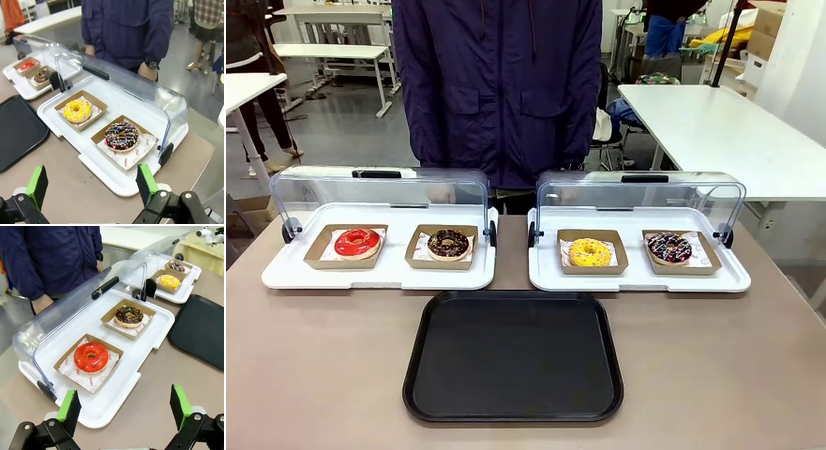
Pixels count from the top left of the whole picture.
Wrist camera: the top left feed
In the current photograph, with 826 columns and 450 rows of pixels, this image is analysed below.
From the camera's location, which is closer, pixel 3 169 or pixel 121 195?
pixel 121 195

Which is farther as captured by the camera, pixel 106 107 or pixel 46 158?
pixel 106 107

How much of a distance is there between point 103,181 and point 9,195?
27.7 cm

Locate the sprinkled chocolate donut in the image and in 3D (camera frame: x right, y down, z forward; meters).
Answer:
(121,136), at (0.026, 0.068, 0.466)

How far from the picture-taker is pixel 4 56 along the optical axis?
9.742 feet

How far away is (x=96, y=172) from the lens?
401 millimetres

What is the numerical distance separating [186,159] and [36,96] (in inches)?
23.56

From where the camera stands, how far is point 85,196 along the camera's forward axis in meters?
0.378

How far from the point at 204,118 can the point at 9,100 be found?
1.769 meters

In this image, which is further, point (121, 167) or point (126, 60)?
point (126, 60)

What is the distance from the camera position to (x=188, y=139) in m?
0.480

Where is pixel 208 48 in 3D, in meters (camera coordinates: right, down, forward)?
(1.429, -0.930, 2.087)

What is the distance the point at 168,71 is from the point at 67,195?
2394mm

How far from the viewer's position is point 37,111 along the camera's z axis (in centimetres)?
56.9

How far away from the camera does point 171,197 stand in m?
0.100

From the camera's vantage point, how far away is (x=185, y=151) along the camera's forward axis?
17.77 inches

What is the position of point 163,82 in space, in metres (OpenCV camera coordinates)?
(0.714, -0.405, 2.216)

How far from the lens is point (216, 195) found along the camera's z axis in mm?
761
